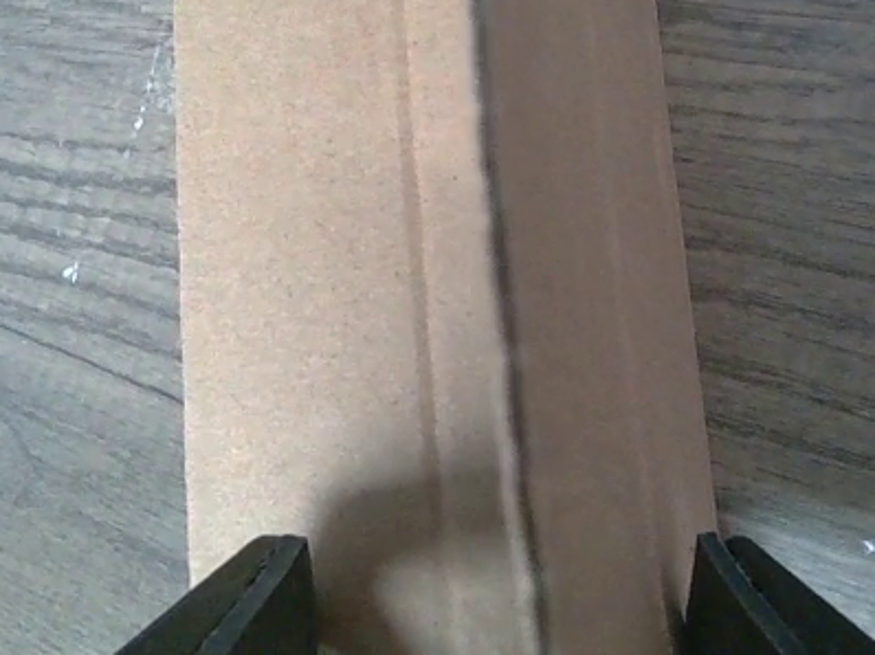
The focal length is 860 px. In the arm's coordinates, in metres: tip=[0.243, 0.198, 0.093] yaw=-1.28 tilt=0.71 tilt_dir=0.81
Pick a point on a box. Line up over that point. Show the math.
Box: at (440, 357)
Where the gripper would land: (502, 588)
Offset right in the picture: about -0.002 m
Offset up in the picture: about 0.026 m
Picture right, in the arm's axes = (cos(yaw), sin(yaw)) = (cos(-1.28), sin(-1.28)) = (0.287, -0.958)
Picture up, in the arm's axes = (-sin(yaw), cos(yaw)) = (0.958, 0.287)
Move = offset right * picture right + offset up * picture up = -0.002 * (0.287, -0.958) + 0.026 * (0.958, 0.287) = (0.024, 0.009) m
New position = tip + move = (0.243, 0.198) + (0.024, 0.009) = (0.267, 0.207) m
Length of the move = sqrt(0.024^2 + 0.009^2) = 0.026 m
Already lined up (within 0.02 m)? 0.026 >= 0.02, so no
